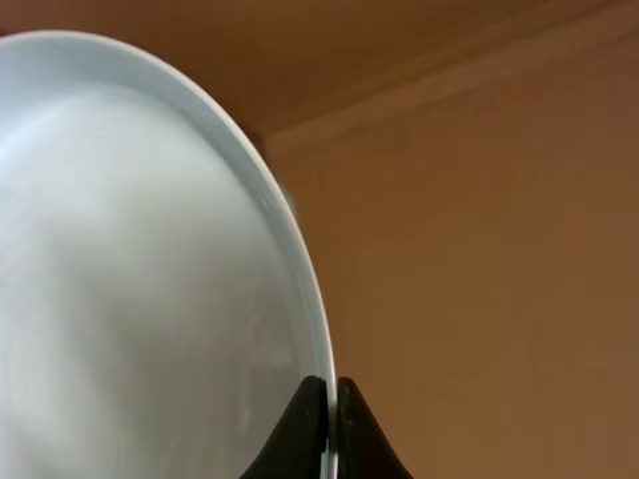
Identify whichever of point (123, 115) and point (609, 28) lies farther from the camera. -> point (609, 28)
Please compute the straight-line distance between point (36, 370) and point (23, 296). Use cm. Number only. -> 2.5
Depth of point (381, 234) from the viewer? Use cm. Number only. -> 44.8
